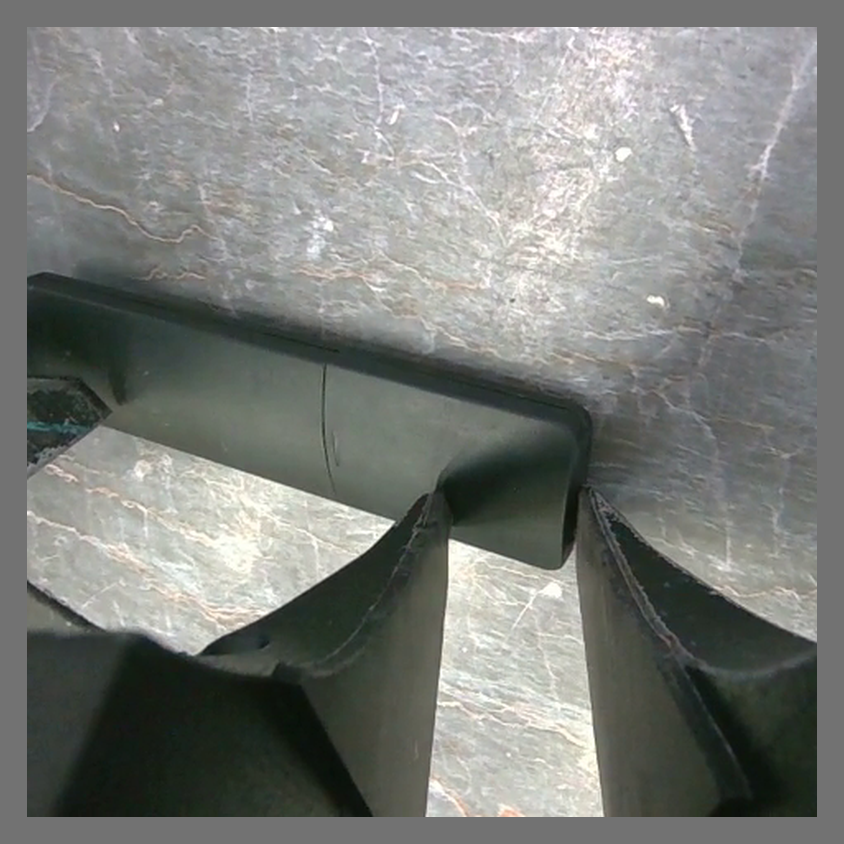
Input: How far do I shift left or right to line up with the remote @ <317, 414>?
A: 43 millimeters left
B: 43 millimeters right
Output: A
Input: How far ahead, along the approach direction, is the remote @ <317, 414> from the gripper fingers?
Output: 21 millimeters
